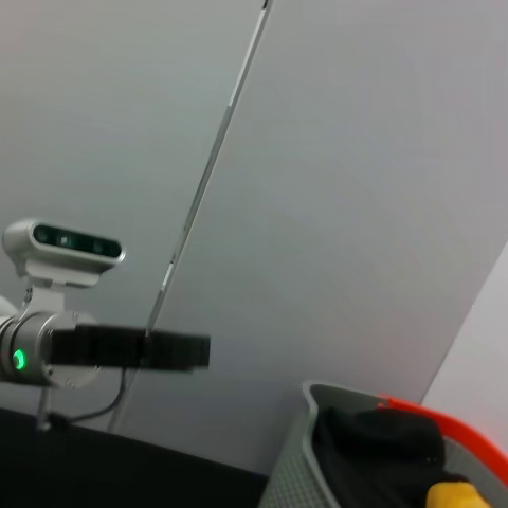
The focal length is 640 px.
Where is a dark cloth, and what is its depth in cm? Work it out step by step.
Position in the image: (381, 457)
Opposite edges: (316, 458), (445, 458)
Apparent size = 445 − 316 = 129 px
Physical size ≈ 12.8 cm
Distance = focal length × physical size ÷ apparent size = 640 × 12.8 ÷ 129 = 63.5 cm
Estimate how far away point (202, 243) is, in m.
0.77
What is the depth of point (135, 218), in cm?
75.3
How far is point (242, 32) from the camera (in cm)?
70.0
